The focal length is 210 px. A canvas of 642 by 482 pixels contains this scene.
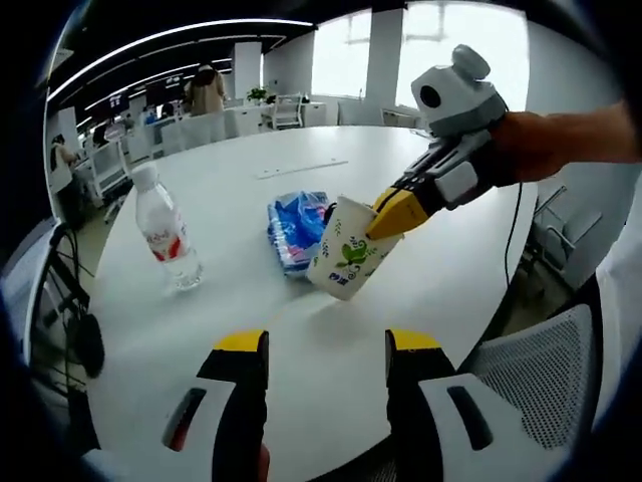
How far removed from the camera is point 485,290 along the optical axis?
0.266 meters

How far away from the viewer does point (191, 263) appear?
230 millimetres

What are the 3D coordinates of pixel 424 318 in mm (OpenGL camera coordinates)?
(124, -100, -235)

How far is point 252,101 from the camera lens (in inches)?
118.34

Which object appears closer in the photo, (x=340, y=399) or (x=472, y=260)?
(x=340, y=399)

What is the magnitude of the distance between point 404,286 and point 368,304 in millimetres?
63

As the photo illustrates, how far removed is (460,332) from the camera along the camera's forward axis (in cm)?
21.5

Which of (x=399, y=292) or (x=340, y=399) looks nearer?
(x=340, y=399)

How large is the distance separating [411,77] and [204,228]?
317.0cm

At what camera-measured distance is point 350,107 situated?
1475 mm

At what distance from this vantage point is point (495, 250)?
1.137 ft

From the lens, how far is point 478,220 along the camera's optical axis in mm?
435

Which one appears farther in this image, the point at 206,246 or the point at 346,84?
the point at 346,84

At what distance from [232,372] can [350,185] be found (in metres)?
0.490

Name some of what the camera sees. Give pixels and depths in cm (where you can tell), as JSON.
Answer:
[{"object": "mesh chair", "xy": [531, 382]}, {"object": "white paper cup", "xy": [345, 264], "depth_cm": 18.1}, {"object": "clear water bottle", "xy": [166, 239]}, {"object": "round white table", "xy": [252, 321], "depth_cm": 22.3}, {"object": "blue packet", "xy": [295, 226], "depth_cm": 31.6}]

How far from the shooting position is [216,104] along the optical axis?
1921mm

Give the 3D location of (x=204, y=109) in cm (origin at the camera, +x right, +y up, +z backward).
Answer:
(-147.3, 155.5, -187.3)

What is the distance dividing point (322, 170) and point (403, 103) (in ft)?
9.094
